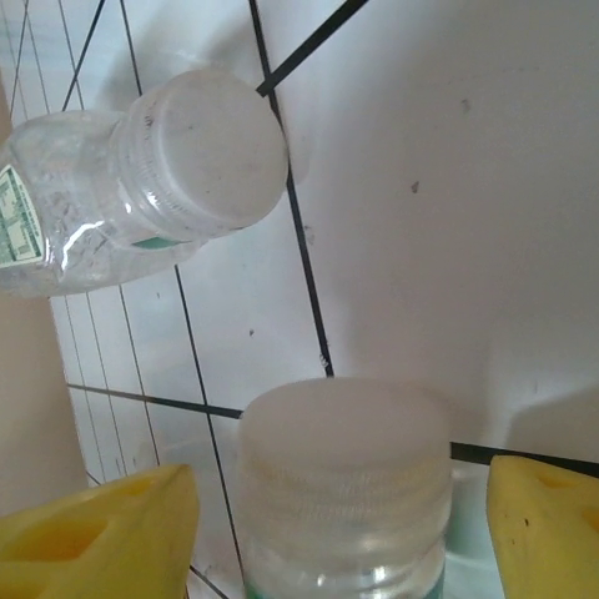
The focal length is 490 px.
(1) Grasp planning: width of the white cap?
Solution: 1.7 inches
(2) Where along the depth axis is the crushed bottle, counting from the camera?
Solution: 5.5 inches
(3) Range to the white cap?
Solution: 3.7 inches
